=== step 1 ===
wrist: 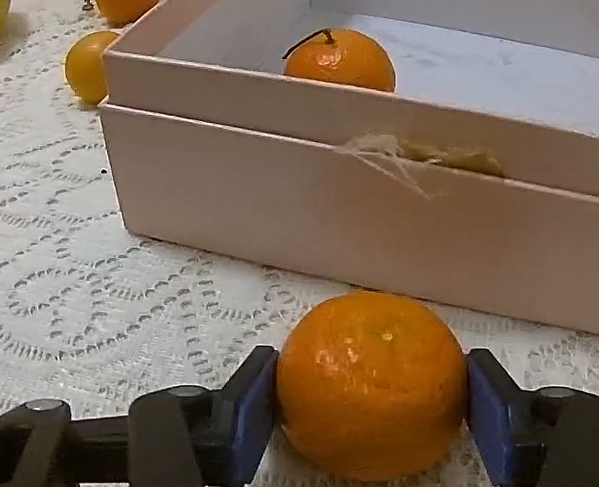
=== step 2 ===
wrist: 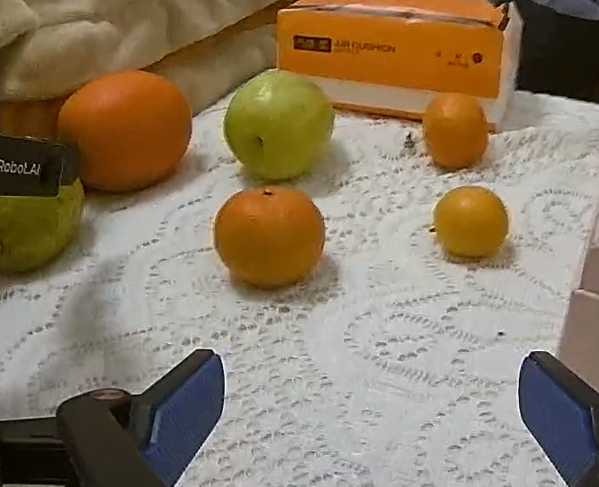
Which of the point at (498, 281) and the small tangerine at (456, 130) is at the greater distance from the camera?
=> The small tangerine at (456, 130)
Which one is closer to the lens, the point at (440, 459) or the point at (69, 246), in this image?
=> The point at (440, 459)
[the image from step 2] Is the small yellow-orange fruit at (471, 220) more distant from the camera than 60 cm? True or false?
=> False
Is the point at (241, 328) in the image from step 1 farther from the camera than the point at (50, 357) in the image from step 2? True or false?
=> False
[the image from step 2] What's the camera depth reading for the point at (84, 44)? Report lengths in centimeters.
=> 36.8 cm
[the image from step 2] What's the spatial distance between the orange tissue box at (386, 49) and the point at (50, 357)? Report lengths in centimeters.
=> 27.3 cm
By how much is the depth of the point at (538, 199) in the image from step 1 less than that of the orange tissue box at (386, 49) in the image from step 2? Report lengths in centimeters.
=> 24.1 cm
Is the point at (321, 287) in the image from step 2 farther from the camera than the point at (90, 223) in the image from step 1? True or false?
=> True
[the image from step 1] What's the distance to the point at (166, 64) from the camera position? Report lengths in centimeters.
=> 16.9 cm
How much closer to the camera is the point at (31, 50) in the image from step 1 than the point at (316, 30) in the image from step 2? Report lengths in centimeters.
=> 8.8 cm
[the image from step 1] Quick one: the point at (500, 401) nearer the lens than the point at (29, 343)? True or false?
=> True
